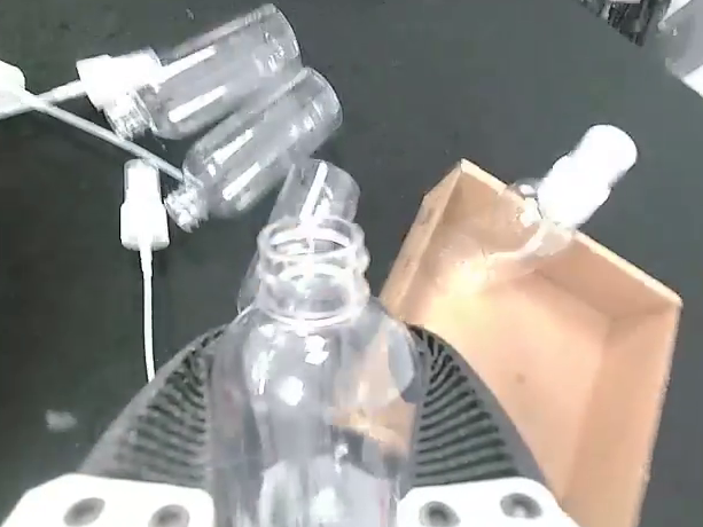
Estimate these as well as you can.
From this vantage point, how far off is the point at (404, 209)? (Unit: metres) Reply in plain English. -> From where the picture was taken, the point at (404, 209) is about 0.321 m away.
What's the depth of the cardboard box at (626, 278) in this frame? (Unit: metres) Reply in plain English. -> The cardboard box at (626, 278) lies at roughly 0.306 m from the camera.
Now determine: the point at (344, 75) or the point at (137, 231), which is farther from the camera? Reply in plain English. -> Of the two, the point at (344, 75) and the point at (137, 231), the farther is the point at (344, 75).
